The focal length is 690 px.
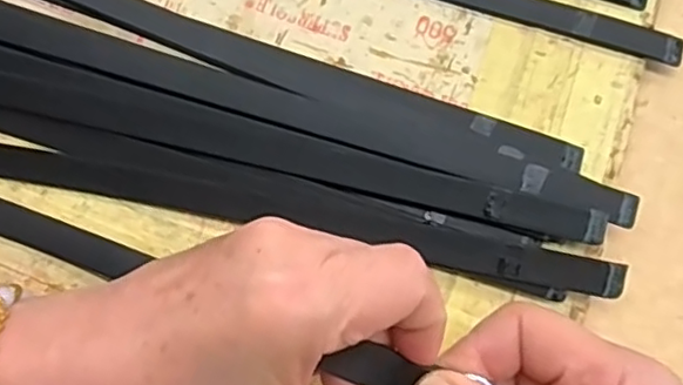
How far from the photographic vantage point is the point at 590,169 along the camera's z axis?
1.077 ft

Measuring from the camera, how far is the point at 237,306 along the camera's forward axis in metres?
0.198

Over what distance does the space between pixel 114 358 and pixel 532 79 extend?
0.756 feet

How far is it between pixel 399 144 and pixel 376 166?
0.015 m

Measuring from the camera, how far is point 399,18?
33.9cm

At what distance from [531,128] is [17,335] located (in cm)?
23.7

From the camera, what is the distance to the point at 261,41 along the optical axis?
33.1 cm

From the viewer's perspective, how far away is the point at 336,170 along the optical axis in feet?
1.004

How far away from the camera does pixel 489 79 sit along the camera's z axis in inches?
13.20

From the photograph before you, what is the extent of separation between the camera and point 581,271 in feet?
1.003

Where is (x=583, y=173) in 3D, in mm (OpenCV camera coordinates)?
(110, -10, 327)

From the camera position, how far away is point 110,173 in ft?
1.000

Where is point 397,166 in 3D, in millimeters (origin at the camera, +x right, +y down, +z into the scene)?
(23, -12, 307)

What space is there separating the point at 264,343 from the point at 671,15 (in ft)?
0.915

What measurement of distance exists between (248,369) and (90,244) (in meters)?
0.139

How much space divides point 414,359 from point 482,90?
14.8 cm

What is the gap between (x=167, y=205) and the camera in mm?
309

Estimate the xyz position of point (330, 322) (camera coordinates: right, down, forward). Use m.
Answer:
(-0.004, 0.037, 0.201)
